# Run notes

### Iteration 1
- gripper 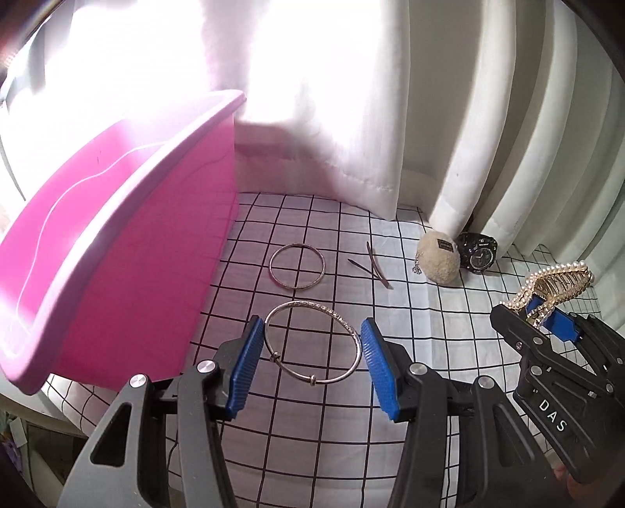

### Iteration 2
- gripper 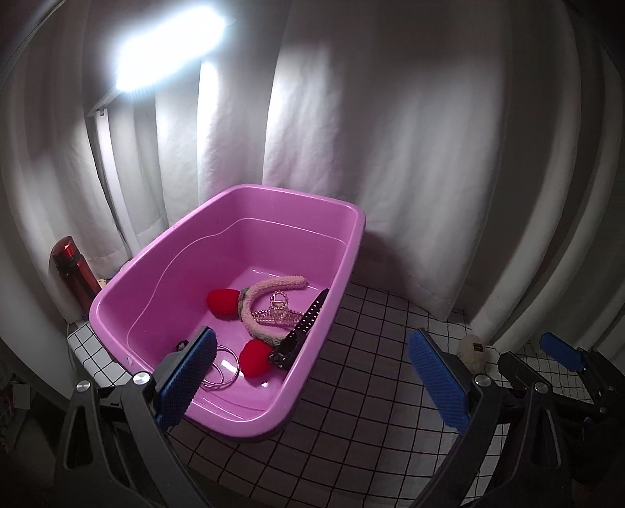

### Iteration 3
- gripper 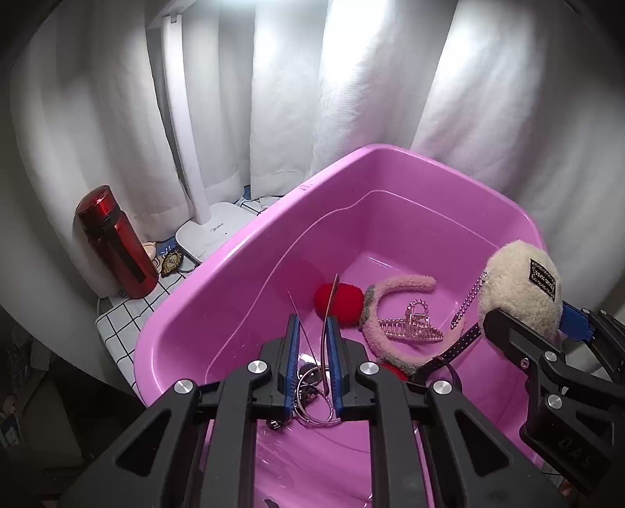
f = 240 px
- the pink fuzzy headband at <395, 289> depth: 13.5 inches
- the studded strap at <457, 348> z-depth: 9.1 inches
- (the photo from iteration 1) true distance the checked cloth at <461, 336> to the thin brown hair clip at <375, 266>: 5.8 inches
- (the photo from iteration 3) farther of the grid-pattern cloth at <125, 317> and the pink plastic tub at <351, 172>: The grid-pattern cloth
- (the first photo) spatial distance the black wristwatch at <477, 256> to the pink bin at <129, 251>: 15.5 inches
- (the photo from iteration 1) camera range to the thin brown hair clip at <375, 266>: 12.1 inches
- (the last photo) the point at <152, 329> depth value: 4.1 inches
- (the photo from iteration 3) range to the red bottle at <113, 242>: 9.4 inches
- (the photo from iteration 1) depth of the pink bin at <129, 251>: 4.5 inches
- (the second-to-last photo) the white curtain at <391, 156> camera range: 14.2 inches
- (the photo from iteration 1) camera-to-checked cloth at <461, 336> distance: 9.8 inches
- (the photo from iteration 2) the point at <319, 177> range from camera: 15.2 inches
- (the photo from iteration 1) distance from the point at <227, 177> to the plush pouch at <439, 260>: 11.2 inches
